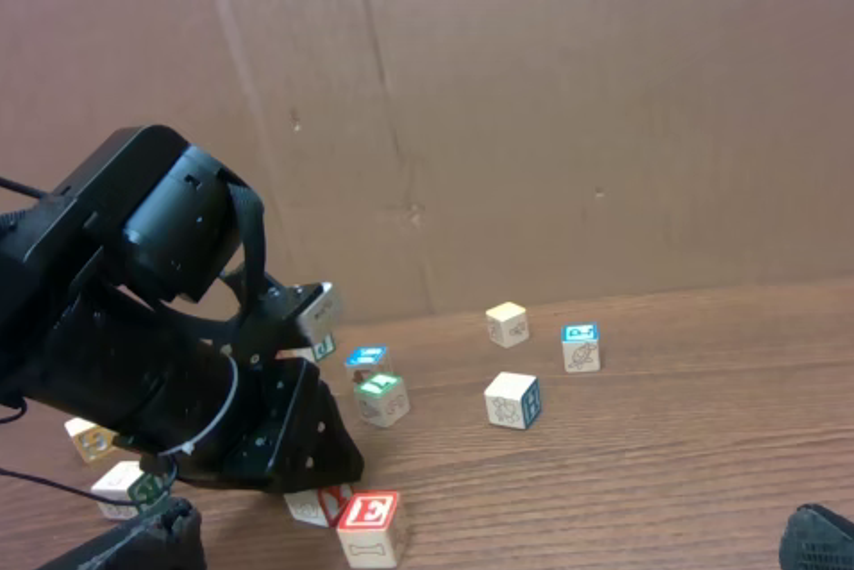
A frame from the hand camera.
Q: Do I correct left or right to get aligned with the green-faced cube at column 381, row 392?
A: left
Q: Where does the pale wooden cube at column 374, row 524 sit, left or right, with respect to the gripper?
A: left
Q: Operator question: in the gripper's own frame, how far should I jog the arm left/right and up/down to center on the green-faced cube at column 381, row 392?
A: 10.0 cm to the left and 16.9 cm down
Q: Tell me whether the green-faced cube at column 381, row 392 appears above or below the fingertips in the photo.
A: above
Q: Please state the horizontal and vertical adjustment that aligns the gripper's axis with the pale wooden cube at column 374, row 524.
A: 7.5 cm to the left and 16.9 cm down
